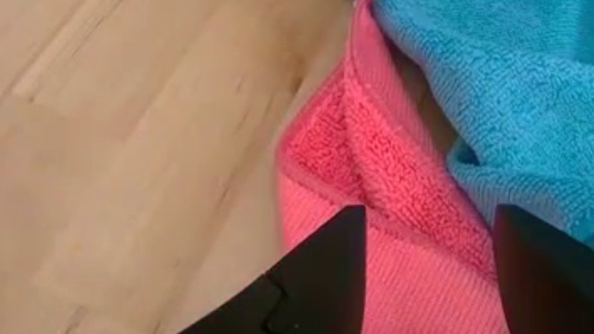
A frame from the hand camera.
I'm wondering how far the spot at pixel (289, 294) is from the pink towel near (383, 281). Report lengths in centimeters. 11.4 cm
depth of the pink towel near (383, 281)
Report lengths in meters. 0.178 m
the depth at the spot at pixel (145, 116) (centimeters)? 21.2 cm
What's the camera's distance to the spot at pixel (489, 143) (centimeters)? 18.3 cm
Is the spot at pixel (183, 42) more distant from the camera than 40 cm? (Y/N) N
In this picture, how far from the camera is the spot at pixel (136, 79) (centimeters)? 21.8 cm
